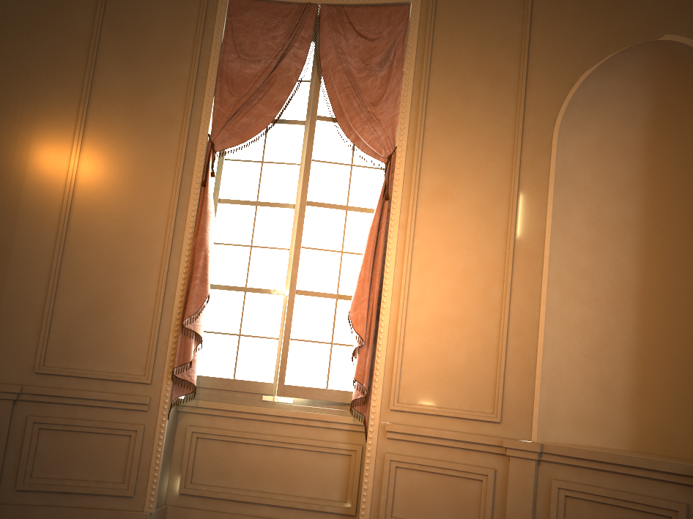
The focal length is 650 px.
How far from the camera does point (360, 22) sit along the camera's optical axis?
4.63m

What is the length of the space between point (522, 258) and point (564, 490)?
1.32m

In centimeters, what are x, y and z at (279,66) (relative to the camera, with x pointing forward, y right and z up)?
(459, -46, 133)

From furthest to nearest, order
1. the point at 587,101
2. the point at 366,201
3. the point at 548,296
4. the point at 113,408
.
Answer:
1. the point at 366,201
2. the point at 113,408
3. the point at 587,101
4. the point at 548,296

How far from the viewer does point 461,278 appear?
3970 millimetres

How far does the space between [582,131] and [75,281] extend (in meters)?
3.32

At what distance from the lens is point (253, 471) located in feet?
14.1

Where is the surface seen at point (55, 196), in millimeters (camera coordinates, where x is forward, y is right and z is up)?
(4296, -1871, 401)

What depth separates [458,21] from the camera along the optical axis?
437 cm

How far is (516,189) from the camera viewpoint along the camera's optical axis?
3893 mm

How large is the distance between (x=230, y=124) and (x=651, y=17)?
2.69 metres

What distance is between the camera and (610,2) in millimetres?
3816

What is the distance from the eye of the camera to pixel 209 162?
4481mm

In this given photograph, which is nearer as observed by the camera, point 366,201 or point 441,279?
point 441,279

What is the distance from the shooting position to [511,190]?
392 centimetres

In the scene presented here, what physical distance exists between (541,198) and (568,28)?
1.06 meters

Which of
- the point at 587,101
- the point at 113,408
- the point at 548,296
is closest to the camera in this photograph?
the point at 548,296

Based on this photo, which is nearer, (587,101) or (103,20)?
(587,101)

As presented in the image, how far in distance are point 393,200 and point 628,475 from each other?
2156 mm

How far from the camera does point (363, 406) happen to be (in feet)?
13.6

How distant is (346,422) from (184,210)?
1.78 m

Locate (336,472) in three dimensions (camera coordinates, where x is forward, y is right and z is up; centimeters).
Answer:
(423, -7, -141)

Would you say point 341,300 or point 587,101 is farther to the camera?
point 341,300
